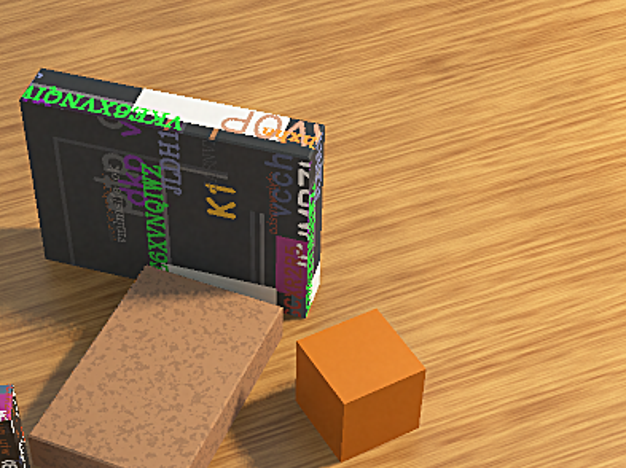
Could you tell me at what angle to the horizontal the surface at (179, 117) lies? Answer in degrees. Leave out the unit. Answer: 0
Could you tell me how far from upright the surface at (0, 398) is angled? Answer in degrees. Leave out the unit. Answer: 89
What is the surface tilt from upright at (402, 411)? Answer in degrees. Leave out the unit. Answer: 0
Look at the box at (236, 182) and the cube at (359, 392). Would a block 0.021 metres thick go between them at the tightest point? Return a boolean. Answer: True
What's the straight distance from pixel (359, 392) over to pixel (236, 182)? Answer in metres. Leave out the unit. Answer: 0.095
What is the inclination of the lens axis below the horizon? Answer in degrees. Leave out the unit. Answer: 44
